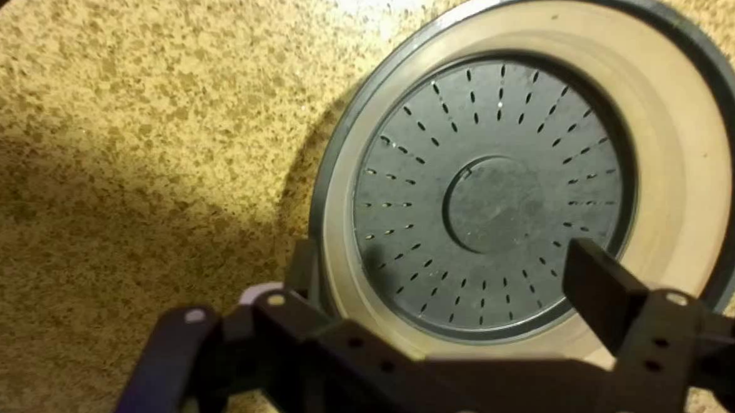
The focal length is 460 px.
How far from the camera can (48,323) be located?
312 millimetres

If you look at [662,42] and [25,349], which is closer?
[662,42]

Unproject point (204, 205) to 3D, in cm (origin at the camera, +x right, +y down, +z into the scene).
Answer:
(-11.2, 0.0, 31.2)

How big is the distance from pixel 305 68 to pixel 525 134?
0.158 meters

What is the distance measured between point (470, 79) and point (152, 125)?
0.210 meters

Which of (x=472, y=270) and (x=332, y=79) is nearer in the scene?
(x=332, y=79)

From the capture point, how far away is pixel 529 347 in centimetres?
35.8

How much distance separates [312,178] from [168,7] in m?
0.137

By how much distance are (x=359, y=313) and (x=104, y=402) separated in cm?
20.2

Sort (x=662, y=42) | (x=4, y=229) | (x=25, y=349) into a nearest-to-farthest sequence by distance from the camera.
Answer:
(x=662, y=42), (x=4, y=229), (x=25, y=349)

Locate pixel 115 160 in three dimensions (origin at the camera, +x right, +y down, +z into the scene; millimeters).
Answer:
(-163, -30, 294)

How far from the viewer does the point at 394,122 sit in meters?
0.310

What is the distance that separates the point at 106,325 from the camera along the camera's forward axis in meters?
0.320

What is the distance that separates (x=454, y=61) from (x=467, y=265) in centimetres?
14.8

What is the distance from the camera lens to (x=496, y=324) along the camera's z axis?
0.360m

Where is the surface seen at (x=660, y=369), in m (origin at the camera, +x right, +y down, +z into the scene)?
(0.054, 0.030, 0.085)

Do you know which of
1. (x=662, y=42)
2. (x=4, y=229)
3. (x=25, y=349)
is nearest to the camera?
(x=662, y=42)

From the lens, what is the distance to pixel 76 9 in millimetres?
269

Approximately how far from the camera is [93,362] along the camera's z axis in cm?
32.5

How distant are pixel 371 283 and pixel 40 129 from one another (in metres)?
0.237

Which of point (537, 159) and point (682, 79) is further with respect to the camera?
point (537, 159)

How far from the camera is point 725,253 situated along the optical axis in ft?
1.035

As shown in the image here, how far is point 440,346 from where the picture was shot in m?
0.353
